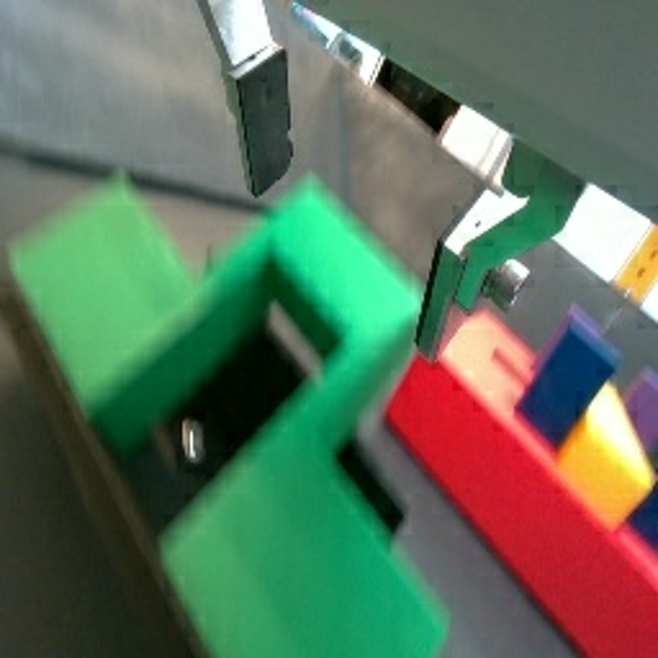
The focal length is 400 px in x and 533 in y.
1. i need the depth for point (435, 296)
Looks like 0.111 m.
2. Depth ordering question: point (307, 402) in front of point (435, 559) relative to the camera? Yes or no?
yes
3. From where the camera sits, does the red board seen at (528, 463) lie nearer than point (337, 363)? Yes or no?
no
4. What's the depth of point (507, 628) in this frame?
Looks like 0.210 m.
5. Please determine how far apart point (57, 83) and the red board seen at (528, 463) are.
It comes to 0.346 m.
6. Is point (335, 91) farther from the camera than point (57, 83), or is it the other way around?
My answer is point (335, 91).
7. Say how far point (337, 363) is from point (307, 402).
It comes to 0.014 m.
